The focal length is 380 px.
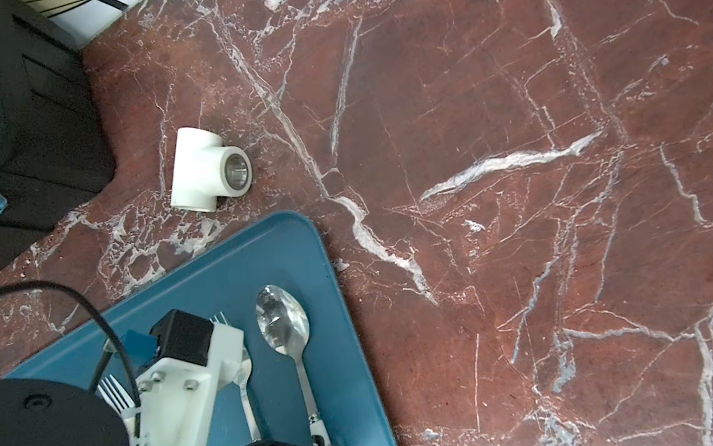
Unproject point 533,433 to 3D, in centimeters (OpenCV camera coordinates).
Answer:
(11.5, 12.7, 22.8)

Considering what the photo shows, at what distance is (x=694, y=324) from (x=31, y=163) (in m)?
0.496

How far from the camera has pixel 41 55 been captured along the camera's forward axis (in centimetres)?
41.2

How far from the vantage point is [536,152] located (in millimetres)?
261

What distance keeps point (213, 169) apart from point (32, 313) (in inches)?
10.73

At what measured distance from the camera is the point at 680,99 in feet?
0.755

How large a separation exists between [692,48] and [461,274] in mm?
204

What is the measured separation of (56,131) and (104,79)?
4.07 inches

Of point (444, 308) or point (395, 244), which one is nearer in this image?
point (444, 308)

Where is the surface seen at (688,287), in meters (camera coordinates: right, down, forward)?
(0.203, 0.037, 0.209)

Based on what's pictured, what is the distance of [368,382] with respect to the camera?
272mm

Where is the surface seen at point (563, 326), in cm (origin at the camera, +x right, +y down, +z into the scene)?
(13.6, 6.4, 23.3)

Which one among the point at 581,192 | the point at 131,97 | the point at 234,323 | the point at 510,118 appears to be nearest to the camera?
the point at 581,192

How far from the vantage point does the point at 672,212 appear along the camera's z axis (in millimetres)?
220

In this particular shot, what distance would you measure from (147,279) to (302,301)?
0.542 feet

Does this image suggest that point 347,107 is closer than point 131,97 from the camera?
Yes

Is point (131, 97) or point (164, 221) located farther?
point (131, 97)

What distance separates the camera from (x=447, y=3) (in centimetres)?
30.9

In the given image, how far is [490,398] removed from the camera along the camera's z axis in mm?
243

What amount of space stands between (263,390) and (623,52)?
34.7cm

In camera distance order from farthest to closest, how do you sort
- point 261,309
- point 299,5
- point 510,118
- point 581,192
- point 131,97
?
point 131,97 → point 299,5 → point 261,309 → point 510,118 → point 581,192

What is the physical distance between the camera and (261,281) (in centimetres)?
32.3

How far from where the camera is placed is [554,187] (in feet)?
0.825
